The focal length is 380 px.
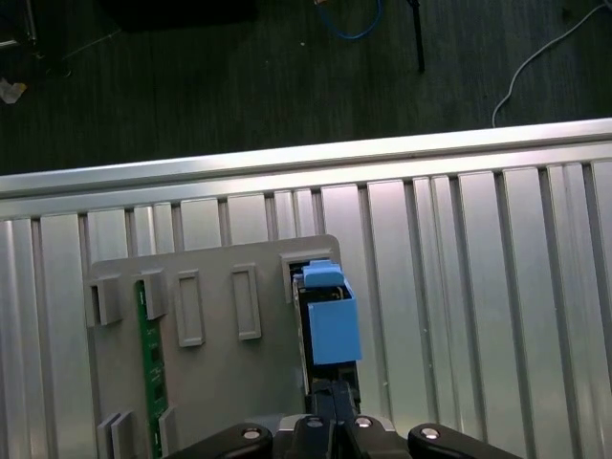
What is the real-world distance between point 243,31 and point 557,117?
1.035 meters

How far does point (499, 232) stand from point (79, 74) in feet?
4.240

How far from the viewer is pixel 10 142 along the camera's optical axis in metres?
1.142

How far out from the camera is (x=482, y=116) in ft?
3.912

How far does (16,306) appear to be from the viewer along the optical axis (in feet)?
1.019

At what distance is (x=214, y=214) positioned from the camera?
1.046ft

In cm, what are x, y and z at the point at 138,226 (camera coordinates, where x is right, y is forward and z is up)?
(-14.1, 31.6, 0.7)

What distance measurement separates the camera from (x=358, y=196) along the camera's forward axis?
1.061ft

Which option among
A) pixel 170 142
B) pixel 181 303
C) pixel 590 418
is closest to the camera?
pixel 181 303

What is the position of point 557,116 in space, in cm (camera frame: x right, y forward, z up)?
(80.9, 120.2, 38.0)

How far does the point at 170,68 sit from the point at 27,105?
45.4 centimetres

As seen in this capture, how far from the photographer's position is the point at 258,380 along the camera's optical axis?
30.6cm

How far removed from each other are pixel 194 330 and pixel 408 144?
0.235 metres

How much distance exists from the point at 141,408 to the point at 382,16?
1278mm

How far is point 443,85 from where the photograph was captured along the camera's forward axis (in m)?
1.194

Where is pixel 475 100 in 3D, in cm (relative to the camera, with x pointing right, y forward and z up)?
(53.9, 119.5, 42.5)

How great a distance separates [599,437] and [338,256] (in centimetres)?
27.0

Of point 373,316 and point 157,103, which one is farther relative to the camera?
point 157,103

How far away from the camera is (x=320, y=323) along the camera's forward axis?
0.159 m

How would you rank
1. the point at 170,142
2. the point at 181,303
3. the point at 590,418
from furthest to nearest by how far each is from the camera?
the point at 170,142, the point at 590,418, the point at 181,303

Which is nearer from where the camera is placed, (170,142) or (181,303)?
(181,303)

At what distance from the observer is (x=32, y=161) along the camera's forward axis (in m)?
1.140
